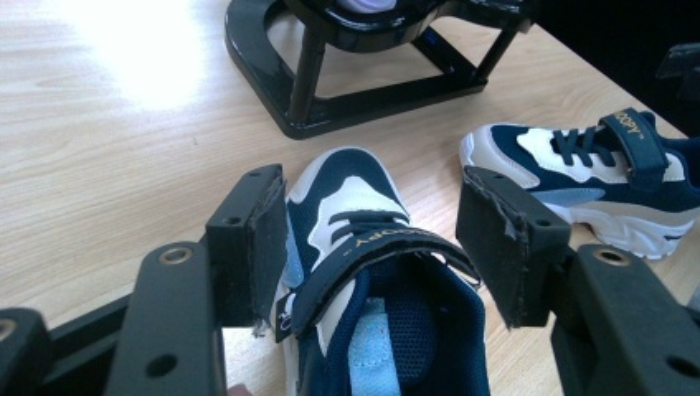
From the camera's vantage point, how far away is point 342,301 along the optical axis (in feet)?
0.425

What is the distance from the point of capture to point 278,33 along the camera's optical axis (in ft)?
1.223

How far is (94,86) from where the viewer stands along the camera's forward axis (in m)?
0.267

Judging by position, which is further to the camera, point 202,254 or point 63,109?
point 63,109

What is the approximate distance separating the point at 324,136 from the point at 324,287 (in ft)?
0.628

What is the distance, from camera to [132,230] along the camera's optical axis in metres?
0.212

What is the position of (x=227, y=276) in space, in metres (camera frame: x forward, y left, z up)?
(0.078, 0.027, -0.017)

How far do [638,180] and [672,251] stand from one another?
0.483 ft

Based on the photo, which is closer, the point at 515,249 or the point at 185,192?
the point at 515,249

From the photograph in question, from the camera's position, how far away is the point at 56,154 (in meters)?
0.227

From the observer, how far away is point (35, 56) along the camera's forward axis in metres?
0.268

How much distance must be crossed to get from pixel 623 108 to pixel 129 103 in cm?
61.6

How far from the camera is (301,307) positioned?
0.455ft

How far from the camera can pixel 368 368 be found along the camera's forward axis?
14.3cm

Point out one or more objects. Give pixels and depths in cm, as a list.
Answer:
- black shoe rack (331, 116): 30.5 cm

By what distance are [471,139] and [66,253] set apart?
0.946 feet

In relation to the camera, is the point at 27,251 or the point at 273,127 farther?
the point at 273,127

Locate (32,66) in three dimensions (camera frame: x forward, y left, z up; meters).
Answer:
(0.261, 0.233, 0.097)
